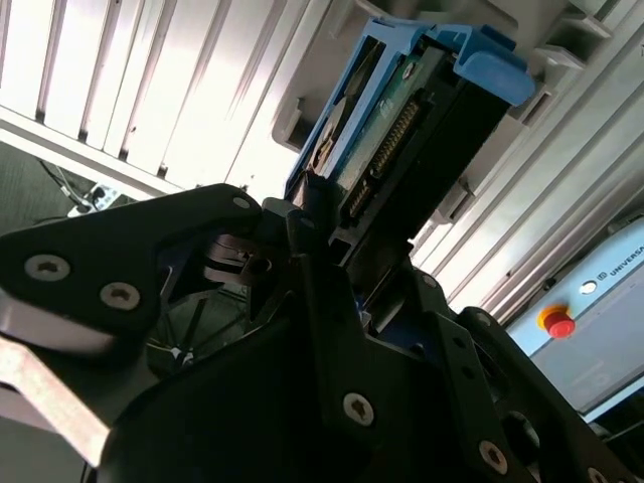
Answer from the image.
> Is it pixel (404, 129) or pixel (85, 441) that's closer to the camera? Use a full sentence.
Comparing pixel (404, 129) with pixel (85, 441), the nearer to the camera is pixel (85, 441).
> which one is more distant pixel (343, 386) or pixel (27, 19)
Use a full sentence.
Between pixel (343, 386) and pixel (27, 19), the more distant from the lens is pixel (27, 19).
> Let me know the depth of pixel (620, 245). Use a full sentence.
The depth of pixel (620, 245) is 40.3 centimetres.
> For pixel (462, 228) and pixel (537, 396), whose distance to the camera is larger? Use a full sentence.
Between pixel (462, 228) and pixel (537, 396), the greater distance from the camera belongs to pixel (462, 228).
